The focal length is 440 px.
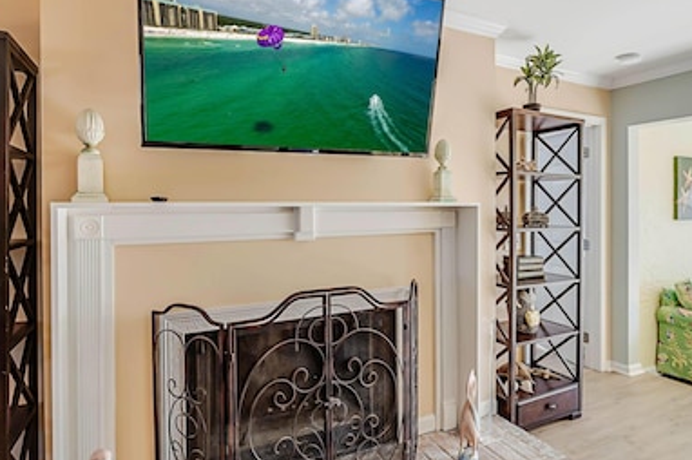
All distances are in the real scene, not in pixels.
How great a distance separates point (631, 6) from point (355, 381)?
8.16 feet

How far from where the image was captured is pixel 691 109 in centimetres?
316

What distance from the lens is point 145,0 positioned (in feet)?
5.05

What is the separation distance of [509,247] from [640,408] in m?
1.63

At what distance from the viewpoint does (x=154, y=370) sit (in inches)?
71.0

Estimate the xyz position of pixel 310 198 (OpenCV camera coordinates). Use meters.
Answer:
(-0.17, -0.16, 2.10)

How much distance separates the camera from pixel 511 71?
3187 millimetres

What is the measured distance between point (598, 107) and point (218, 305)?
3.47 m

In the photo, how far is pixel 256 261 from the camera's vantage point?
6.62ft

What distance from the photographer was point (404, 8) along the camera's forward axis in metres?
2.00

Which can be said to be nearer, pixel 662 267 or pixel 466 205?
pixel 466 205

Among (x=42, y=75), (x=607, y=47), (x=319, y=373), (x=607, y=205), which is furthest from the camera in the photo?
(x=607, y=205)

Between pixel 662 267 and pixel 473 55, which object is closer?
pixel 473 55

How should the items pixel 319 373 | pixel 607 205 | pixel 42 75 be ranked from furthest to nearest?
pixel 607 205 > pixel 319 373 > pixel 42 75

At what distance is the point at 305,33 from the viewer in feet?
5.96

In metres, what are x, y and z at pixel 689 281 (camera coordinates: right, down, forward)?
(2.91, 0.43, 3.73)

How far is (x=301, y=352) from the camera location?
2142 millimetres

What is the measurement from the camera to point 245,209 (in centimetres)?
194

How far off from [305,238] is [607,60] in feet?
9.08

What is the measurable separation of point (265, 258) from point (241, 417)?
727 mm

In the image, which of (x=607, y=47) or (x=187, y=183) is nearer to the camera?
(x=187, y=183)

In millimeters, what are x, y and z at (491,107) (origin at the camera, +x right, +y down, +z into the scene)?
(889, -752, 2638)

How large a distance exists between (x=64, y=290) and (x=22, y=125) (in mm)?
648
